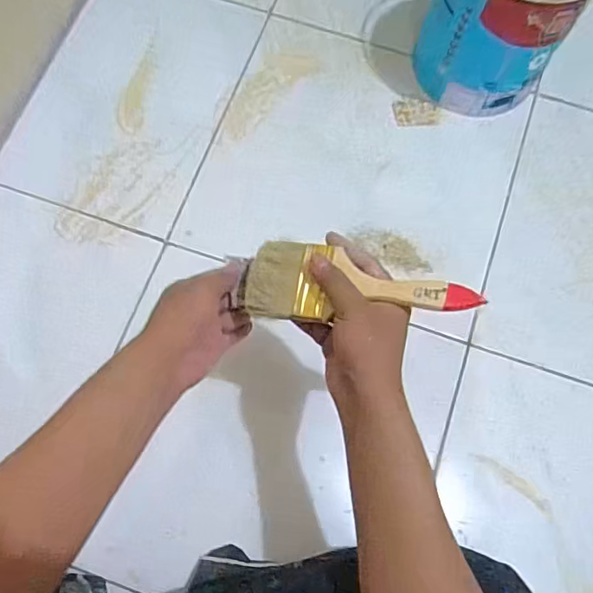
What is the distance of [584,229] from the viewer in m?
0.728

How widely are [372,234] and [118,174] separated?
34.2 cm

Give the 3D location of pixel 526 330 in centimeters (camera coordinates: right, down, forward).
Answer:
(28.3, 4.9, 67.3)

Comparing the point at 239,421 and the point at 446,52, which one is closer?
the point at 239,421

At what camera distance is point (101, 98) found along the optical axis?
0.740m

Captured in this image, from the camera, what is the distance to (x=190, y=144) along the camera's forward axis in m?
0.730

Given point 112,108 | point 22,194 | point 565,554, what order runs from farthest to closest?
point 112,108 > point 22,194 > point 565,554

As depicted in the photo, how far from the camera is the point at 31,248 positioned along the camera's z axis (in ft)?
2.118

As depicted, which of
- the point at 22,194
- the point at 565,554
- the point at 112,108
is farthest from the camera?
the point at 112,108

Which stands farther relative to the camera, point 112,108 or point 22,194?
point 112,108

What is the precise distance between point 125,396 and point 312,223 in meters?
0.416

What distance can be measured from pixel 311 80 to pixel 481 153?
0.255 m

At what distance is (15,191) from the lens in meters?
0.669

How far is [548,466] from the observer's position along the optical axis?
0.595 m

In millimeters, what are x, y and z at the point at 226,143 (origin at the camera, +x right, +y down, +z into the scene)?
(-99, -198, 738)

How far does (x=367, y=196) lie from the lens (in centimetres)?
72.6

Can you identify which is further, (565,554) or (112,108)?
(112,108)

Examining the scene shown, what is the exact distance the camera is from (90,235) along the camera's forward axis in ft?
2.167

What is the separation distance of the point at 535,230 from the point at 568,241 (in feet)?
0.145

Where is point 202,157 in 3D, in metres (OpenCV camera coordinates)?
(-0.130, -0.177, 0.723)

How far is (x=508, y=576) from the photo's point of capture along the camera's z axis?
0.418 meters

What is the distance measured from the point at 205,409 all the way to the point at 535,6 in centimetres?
56.8

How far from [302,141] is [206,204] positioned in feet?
0.539
